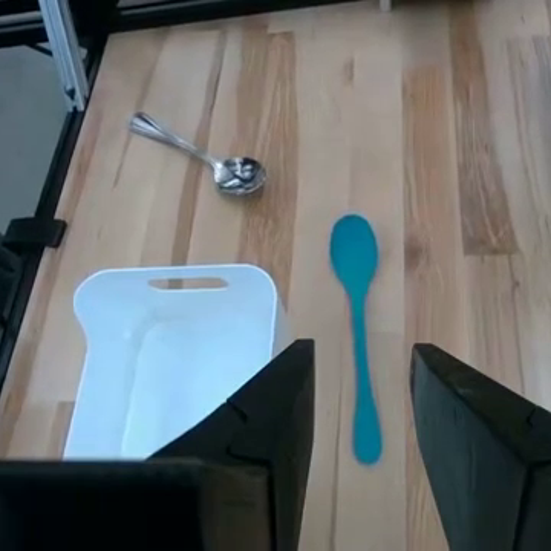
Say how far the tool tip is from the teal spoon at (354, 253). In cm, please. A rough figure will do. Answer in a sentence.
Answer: The gap from the gripper tips to the teal spoon at (354, 253) is around 27 cm.
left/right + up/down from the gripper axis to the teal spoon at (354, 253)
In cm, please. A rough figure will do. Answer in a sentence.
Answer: The alignment correction needed for the teal spoon at (354, 253) in the tool frame is 2 cm to the right and 6 cm down.
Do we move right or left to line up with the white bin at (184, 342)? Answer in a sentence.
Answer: Relative to my fingers, the white bin at (184, 342) is on my left.
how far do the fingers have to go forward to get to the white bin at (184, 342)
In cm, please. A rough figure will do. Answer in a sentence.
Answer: The approach depth from the fingertips to the white bin at (184, 342) is about 24 cm.
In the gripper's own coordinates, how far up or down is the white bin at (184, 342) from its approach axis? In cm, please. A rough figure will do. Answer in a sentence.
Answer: The up/down move of the end effector in its own frame that lines it up with the white bin at (184, 342) is 13 cm down.
